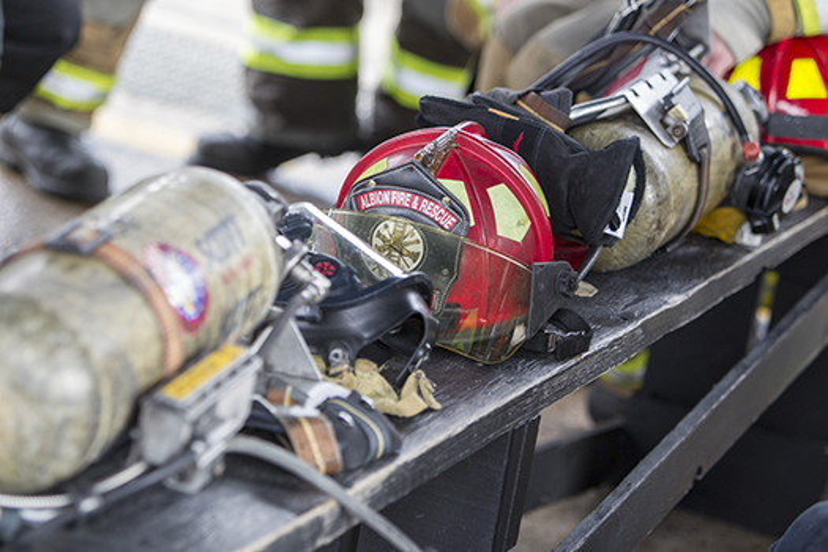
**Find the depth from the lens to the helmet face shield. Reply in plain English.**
About 1.36 meters from the camera.

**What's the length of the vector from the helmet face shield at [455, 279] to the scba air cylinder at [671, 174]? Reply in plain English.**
0.37 meters

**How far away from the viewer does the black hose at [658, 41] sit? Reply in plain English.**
The black hose at [658, 41] sits about 1.65 meters away.

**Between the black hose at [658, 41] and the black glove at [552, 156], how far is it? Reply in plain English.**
approx 0.29 meters

